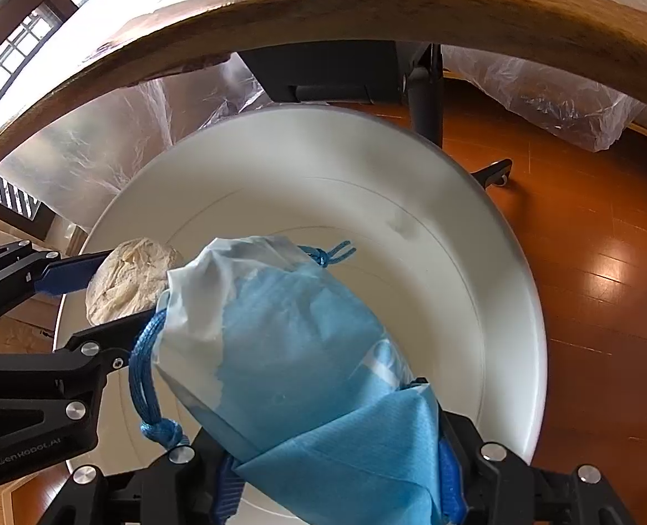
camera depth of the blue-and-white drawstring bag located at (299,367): 3.2 inches.
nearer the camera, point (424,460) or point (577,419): Point (424,460).
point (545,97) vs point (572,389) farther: Point (572,389).
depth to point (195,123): 23.3 inches.
